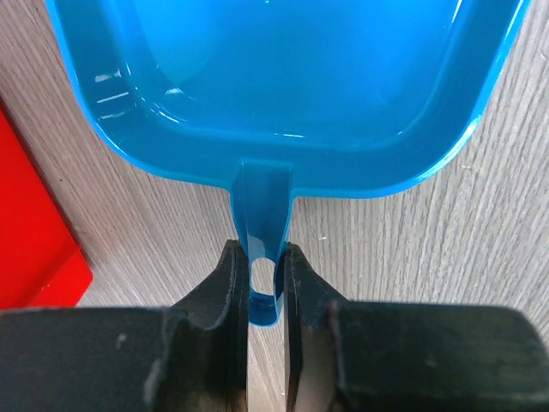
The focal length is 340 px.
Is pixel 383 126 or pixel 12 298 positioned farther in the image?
pixel 12 298

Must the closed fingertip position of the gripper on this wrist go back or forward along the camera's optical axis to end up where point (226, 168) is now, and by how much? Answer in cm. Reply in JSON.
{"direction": "back", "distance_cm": 3.7}

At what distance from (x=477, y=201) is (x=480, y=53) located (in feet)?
0.220

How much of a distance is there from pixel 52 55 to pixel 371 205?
14.5 cm

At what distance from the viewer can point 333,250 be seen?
0.171 metres

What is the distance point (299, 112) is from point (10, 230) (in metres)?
0.146

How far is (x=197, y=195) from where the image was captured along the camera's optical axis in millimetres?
166

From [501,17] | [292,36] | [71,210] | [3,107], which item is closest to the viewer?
[501,17]

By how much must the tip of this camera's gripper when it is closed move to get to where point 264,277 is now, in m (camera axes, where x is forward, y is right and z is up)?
(0.049, -0.003, -0.023)

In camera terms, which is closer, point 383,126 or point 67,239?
point 383,126

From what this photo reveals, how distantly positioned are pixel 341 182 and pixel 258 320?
0.068 m

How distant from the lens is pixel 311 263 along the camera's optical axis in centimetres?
18.1

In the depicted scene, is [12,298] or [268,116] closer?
[268,116]

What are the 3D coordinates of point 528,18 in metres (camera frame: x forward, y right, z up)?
(0.095, 0.072, 0.054)

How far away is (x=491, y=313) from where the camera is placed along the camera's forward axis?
0.035 metres

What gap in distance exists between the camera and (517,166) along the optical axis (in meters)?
0.123

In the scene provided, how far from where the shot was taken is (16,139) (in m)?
0.162

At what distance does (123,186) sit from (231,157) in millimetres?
86

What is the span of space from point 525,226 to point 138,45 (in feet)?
0.541

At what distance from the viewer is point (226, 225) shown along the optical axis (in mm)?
176

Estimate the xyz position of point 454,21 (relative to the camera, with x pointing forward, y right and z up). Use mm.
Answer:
(97, 52, 54)

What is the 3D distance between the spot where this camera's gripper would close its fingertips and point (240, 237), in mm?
28

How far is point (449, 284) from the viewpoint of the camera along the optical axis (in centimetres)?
16.9

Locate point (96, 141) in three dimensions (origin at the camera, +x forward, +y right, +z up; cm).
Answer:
(15.8, -8.5, 3.2)

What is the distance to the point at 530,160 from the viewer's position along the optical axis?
0.120m

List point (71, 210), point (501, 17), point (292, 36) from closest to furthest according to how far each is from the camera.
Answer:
1. point (501, 17)
2. point (292, 36)
3. point (71, 210)

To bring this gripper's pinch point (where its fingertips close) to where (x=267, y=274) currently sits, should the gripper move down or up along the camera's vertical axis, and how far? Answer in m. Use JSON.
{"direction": "down", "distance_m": 0.020}
